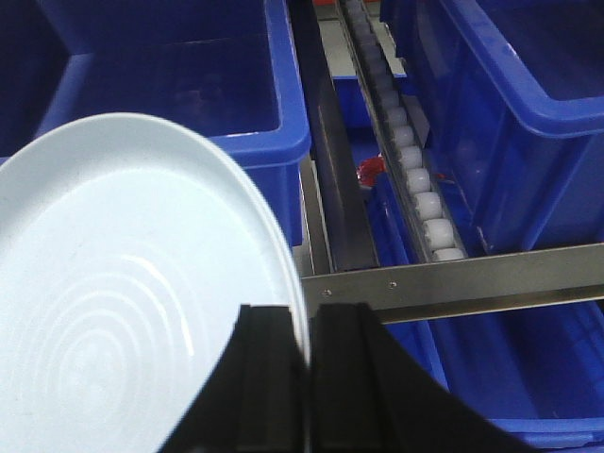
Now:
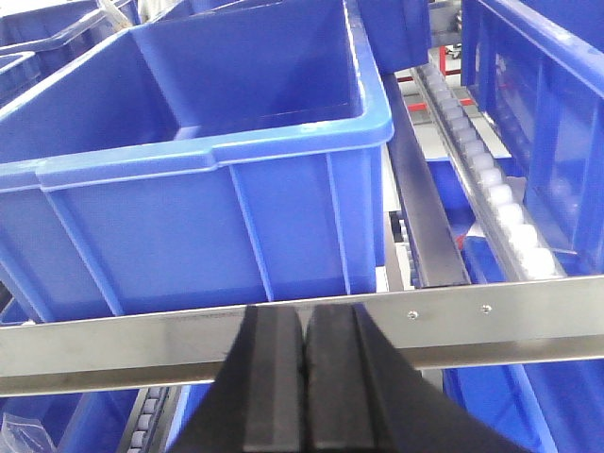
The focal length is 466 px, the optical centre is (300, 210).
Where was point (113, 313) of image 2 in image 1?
hidden
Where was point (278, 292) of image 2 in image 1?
hidden
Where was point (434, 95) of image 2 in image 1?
[352, 25]
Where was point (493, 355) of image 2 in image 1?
[396, 316]
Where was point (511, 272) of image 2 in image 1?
[416, 240]
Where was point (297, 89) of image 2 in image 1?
[206, 15]
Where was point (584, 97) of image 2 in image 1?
[495, 93]
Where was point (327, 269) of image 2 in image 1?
hidden
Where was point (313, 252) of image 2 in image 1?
hidden
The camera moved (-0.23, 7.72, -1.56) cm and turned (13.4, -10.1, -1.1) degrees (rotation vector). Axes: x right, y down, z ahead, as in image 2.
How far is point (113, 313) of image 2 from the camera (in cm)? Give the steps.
In image 1: hidden, so can't triangulate
Depth ≈ 40.6 cm
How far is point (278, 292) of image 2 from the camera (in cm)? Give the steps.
In image 1: hidden, so can't triangulate
Depth ≈ 37.8 cm
